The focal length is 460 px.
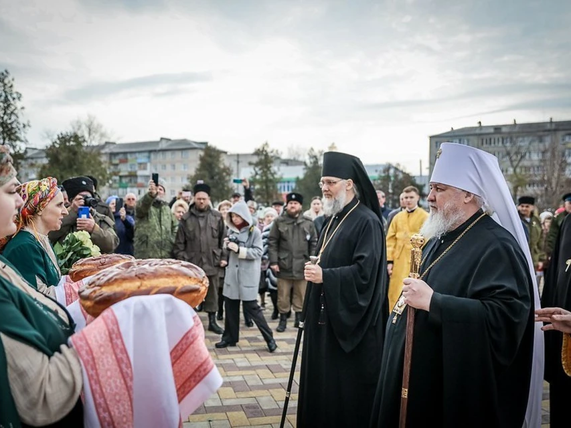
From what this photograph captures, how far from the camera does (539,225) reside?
10.8m

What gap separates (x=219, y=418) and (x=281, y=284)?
13.6 feet

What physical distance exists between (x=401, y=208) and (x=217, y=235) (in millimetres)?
3513

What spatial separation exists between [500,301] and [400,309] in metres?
0.62

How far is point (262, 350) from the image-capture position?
22.5 feet

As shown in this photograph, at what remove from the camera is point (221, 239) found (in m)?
7.98

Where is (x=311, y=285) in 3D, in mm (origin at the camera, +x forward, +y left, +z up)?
(4170, -237, -648)

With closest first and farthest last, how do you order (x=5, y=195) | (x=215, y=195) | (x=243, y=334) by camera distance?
1. (x=5, y=195)
2. (x=243, y=334)
3. (x=215, y=195)

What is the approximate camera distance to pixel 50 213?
3.17 meters

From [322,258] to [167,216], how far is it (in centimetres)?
451

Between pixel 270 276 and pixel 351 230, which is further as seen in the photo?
pixel 270 276

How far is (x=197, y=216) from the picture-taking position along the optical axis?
7.85 metres

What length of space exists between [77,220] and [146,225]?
2.87 metres

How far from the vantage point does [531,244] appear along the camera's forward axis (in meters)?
10.4

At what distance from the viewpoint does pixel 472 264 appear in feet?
8.97

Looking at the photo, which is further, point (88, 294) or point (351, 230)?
point (351, 230)

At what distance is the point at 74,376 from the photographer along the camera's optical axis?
1.52m

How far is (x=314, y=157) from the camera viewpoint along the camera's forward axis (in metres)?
50.4

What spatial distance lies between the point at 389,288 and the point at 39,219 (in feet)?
20.4

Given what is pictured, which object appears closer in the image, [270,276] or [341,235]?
[341,235]

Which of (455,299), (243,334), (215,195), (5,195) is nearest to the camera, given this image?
(5,195)

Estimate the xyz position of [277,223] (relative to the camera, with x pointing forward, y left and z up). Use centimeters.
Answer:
(852, 15, -17)

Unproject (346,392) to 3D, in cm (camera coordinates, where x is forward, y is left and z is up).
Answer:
(394, -52, -153)
